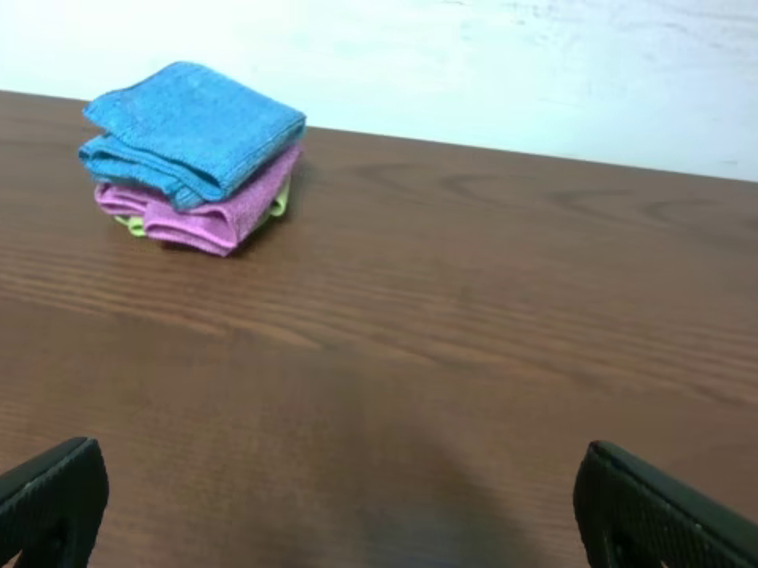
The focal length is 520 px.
> How much left-right adjustment before the fingers are lined up with the purple cloth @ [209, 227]?
a) right by 9.1 centimeters
b) left by 9.1 centimeters
b)
> What depth would a depth sensor at the camera report for the purple cloth?
a) 36.5 centimeters
b) 62.5 centimeters
a)
